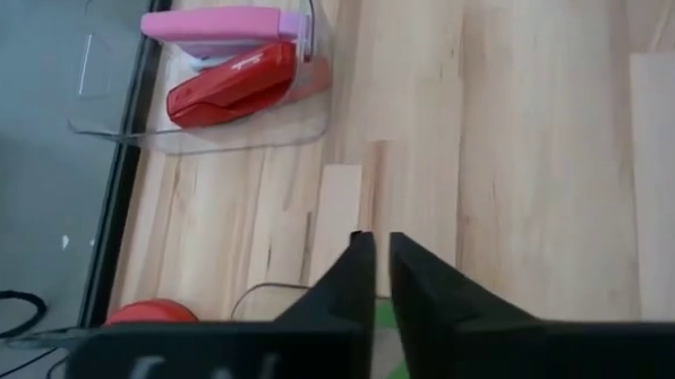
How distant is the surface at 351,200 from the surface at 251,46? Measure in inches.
7.6 in
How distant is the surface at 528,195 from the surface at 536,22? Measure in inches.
6.7 in
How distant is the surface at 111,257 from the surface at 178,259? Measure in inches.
3.7 in
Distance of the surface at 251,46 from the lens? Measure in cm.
38.8 cm
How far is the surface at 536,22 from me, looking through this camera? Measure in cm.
34.3 cm
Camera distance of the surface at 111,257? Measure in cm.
44.1 cm
